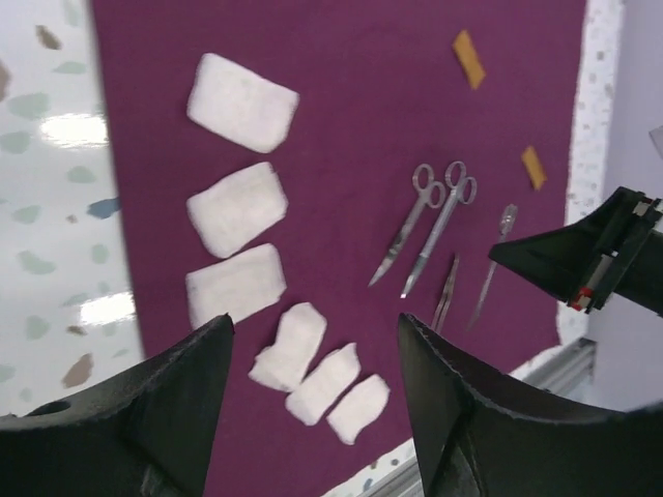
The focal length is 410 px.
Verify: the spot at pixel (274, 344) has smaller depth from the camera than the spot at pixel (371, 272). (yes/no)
Yes.

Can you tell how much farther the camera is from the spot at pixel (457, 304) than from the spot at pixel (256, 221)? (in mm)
The spot at pixel (457, 304) is 184 millimetres farther back.

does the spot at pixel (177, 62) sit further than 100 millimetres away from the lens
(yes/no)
Yes.

